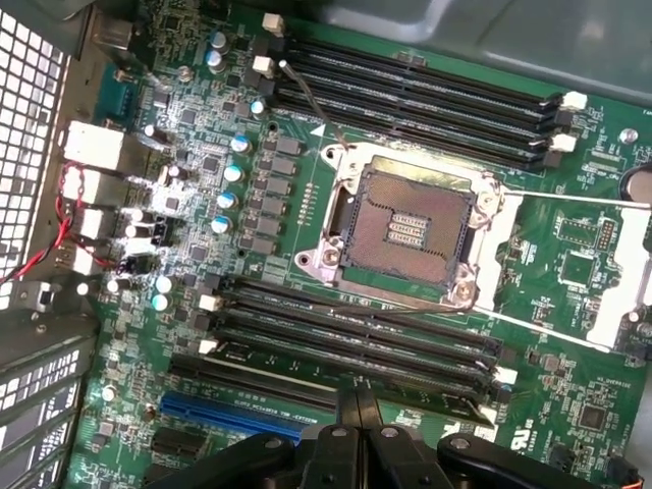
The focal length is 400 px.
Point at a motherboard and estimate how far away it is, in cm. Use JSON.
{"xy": [429, 241], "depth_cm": 20.7}
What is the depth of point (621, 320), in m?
0.16
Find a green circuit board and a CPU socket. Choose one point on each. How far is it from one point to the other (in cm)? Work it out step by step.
Green circuit board: pixel (555, 259), depth ≈ 20.9 cm
CPU socket: pixel (415, 218), depth ≈ 20.7 cm
Offset in the image plane ≈ 7.7 cm
Depth offset = 20.9 - 20.7 = 0.2 cm
Straight-line distance = √(offset in the image plane² + depth offset²) = √(7.7² + 0.2²) = 7.7 cm
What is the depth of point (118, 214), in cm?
20.7
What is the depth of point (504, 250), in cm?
20.5
